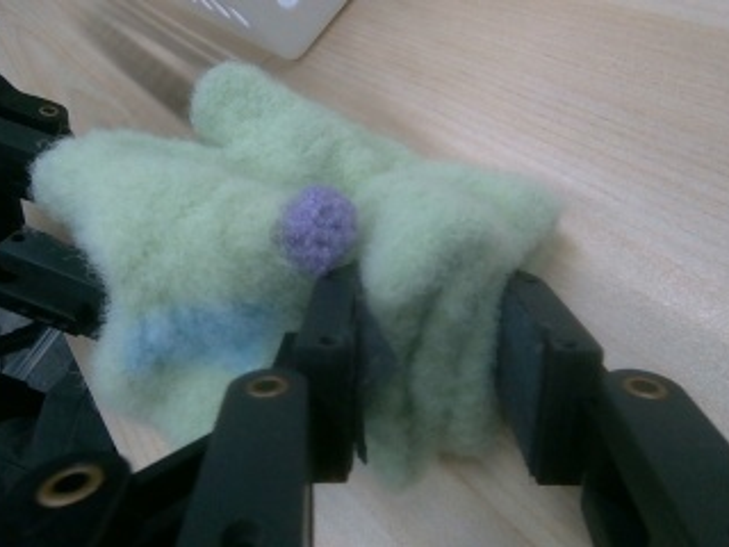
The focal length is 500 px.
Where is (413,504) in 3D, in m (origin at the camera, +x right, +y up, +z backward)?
(0.011, -0.051, -0.108)

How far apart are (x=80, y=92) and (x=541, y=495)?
28.9cm

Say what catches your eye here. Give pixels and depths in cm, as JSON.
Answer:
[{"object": "toy", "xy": [206, 229], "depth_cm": 11.6}]

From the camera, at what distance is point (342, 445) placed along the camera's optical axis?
75mm

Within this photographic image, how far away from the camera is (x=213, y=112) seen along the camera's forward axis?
0.125 meters

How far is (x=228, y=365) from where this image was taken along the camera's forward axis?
10.7 centimetres

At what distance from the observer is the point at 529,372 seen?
0.074 meters

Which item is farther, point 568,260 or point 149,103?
point 149,103

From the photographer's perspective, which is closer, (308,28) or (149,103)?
(308,28)

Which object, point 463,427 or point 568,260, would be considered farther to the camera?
point 568,260

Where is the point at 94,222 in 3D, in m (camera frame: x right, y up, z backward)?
(-0.055, 0.011, -0.103)

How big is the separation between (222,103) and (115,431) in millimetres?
109

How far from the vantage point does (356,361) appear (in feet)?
0.256

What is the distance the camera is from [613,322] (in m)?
0.102

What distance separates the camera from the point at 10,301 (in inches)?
4.84

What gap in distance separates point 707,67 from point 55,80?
0.318 metres

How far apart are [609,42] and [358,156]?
7.5 centimetres

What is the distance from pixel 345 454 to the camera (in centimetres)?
7.5
